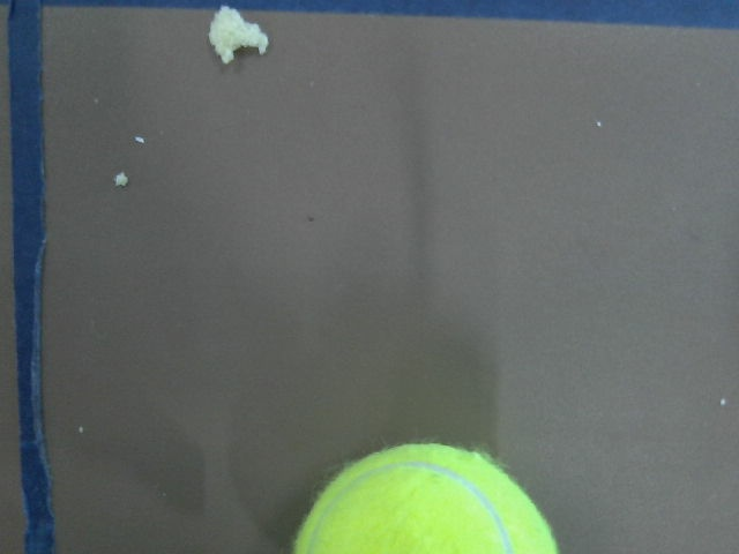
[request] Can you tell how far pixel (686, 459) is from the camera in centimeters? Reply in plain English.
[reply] 14.5 cm, roughly.
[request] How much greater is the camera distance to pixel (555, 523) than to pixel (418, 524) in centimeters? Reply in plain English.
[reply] by 5.2 cm
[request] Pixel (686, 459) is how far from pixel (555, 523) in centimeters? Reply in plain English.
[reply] About 3.9 cm apart.
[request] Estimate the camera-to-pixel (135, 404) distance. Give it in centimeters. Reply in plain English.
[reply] 14.8 cm.
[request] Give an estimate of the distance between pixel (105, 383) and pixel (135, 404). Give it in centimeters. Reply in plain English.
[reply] Roughly 1.0 cm.
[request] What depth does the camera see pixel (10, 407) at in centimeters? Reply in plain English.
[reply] Somewhere near 15.2 cm.
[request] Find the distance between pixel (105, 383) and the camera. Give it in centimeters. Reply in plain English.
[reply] That's 14.8 cm.
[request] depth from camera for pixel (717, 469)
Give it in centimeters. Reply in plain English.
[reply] The depth is 14.5 cm.
